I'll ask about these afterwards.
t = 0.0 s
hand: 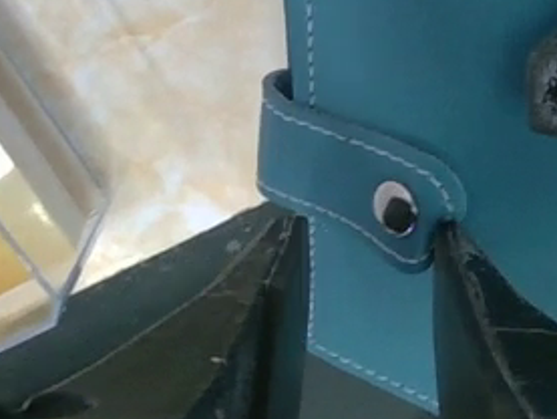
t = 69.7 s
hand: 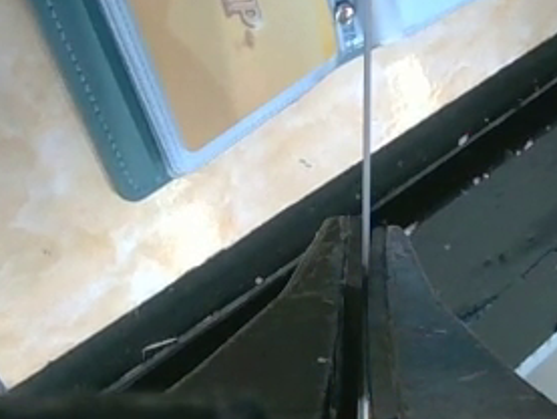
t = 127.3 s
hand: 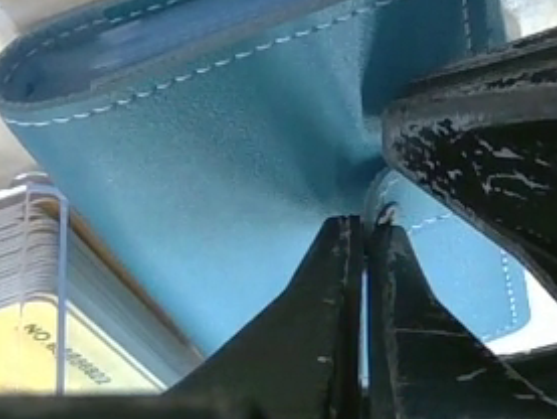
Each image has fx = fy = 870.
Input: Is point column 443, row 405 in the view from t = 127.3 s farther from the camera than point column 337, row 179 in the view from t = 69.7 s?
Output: no
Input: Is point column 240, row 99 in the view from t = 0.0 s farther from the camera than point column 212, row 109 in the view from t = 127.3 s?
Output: yes
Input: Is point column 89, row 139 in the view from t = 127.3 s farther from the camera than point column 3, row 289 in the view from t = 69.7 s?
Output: no
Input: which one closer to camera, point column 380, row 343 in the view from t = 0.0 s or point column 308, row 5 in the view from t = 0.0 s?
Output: point column 308, row 5 in the view from t = 0.0 s
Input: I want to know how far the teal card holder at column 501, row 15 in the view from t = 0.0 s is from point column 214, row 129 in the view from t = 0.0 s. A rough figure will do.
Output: about 16 centimetres
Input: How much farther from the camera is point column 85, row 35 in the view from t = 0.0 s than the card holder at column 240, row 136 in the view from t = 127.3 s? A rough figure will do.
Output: 12 centimetres
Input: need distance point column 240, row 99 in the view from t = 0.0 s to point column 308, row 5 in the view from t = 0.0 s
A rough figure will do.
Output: about 13 centimetres
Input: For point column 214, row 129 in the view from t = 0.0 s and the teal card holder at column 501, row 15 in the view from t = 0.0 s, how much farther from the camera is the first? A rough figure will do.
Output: about 15 centimetres
